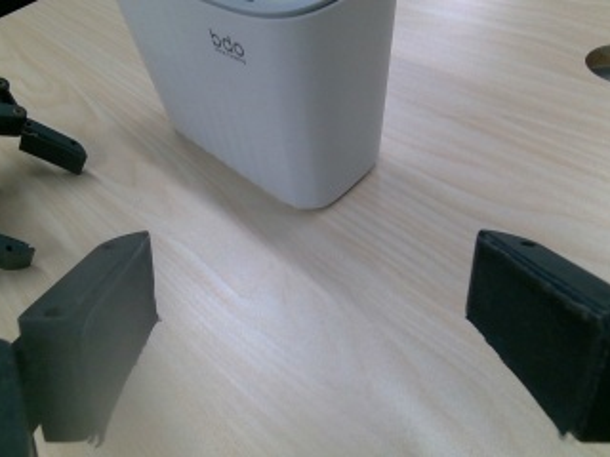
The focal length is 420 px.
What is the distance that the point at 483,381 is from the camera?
170mm

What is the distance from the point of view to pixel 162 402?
0.561ft

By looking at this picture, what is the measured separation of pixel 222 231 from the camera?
22.6 cm

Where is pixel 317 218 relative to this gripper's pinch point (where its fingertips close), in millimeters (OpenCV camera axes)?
(6, -12, 114)

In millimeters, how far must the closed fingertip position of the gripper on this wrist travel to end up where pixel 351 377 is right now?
84

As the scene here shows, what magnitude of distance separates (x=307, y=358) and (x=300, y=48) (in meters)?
0.125

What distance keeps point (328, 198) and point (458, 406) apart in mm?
112

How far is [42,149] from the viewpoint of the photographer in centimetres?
25.0

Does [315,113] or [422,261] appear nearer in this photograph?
[315,113]

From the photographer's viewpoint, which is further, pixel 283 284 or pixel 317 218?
pixel 317 218

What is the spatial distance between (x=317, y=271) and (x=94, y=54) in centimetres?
31.5

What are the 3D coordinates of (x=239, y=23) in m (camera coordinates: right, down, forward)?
(-0.024, -0.074, 0.148)

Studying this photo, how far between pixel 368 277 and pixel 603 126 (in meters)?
0.172

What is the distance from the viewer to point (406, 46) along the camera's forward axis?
32.3 centimetres

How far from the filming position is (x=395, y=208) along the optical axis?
227mm

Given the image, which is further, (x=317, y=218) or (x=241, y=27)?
(x=317, y=218)

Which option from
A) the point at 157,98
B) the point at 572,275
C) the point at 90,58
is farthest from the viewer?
the point at 90,58

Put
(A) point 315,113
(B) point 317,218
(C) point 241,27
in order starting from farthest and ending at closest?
1. (B) point 317,218
2. (A) point 315,113
3. (C) point 241,27

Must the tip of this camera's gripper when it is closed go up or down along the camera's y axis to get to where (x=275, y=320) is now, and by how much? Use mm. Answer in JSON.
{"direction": "down", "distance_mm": 36}

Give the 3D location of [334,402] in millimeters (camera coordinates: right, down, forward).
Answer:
(12, 70, 168)

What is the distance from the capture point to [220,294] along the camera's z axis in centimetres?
20.2

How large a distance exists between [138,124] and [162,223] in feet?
0.342

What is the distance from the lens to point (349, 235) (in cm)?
21.8

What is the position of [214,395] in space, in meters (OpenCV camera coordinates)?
(-0.038, 0.070, 0.172)

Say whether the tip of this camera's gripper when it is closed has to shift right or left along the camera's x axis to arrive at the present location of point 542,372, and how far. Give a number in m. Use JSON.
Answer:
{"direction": "right", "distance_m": 0.042}

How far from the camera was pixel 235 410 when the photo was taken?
168mm
